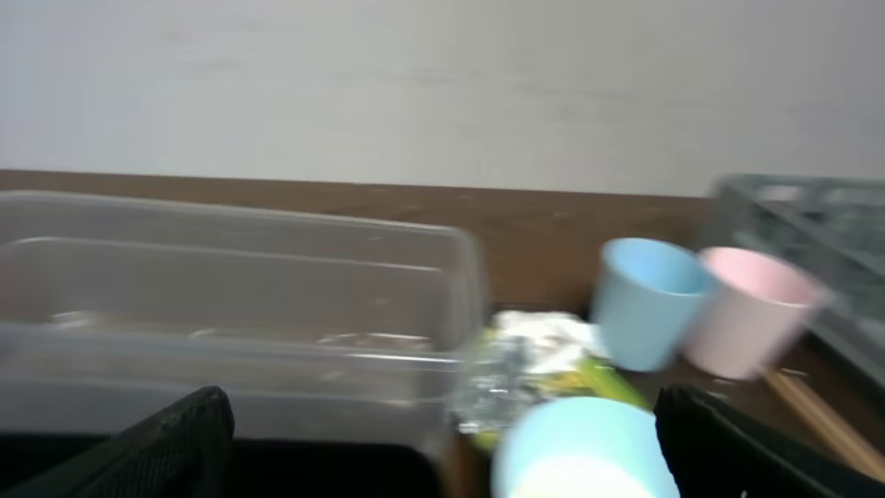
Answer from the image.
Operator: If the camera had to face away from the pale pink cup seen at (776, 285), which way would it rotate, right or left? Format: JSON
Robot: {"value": "left"}
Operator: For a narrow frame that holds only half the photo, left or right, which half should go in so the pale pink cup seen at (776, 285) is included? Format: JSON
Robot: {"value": "right"}
